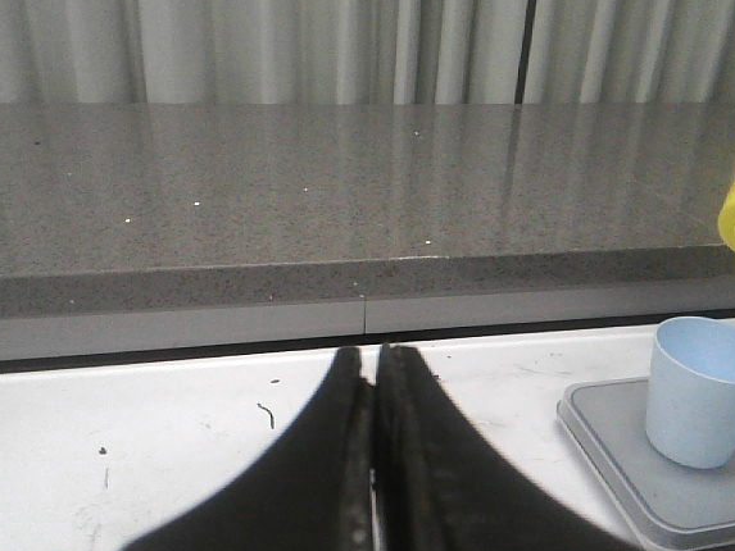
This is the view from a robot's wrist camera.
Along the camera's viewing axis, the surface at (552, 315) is 649 millimeters out.
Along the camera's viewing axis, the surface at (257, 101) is 1127 millimeters out.
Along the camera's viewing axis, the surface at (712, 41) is 1178 millimeters out.
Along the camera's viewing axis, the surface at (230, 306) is 582 millimeters out.
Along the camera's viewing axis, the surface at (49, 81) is 1078 millimeters out.
